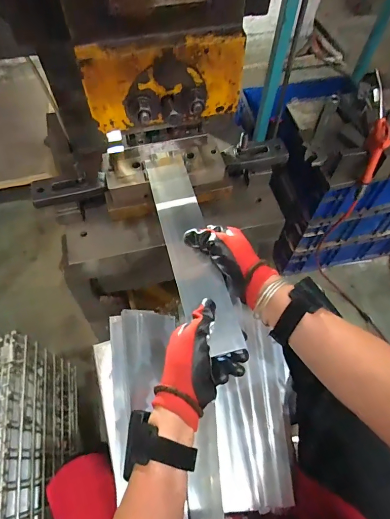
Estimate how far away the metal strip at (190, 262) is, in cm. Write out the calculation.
Edges: (155, 158), (224, 354)
Physical size ≈ 29.4 cm
Apparent size = sqrt((224 - 155)^2 + (354 - 158)^2) = 208 px
Focal length ≈ 350 px
Distance from the camera = focal length * physical size / apparent size = 350 * 29.4 / 208 = 49.5 cm
